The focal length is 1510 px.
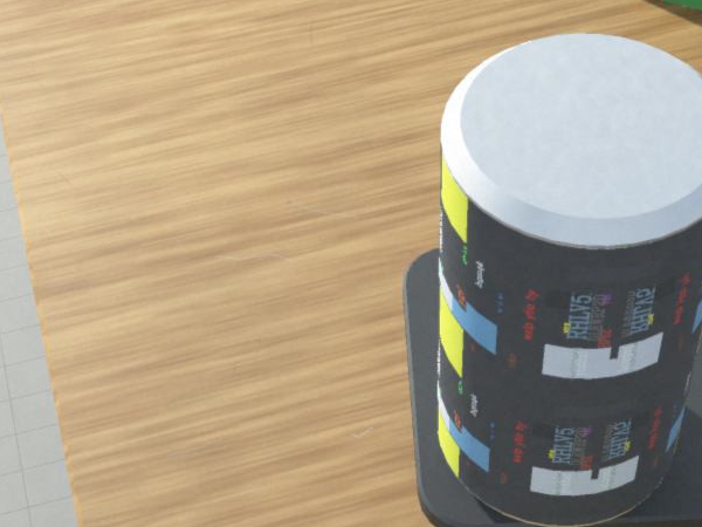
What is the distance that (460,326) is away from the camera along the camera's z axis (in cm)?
36.2

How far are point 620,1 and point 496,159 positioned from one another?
0.360 meters

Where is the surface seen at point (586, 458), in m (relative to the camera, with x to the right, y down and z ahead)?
(0.059, 0.048, 0.376)

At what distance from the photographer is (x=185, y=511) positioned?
1.653ft

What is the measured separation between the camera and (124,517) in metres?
0.503

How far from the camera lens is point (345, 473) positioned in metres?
0.511

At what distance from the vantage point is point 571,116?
334 millimetres

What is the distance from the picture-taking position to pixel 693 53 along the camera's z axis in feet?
2.098

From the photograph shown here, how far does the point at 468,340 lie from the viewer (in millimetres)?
361

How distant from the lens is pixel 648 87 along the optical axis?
13.33 inches

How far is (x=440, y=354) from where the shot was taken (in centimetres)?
39.0

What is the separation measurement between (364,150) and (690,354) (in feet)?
0.863

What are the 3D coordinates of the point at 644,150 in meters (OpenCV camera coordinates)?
(0.063, -0.024, 0.326)

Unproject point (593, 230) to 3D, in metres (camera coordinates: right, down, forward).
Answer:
(0.051, -0.007, 0.314)
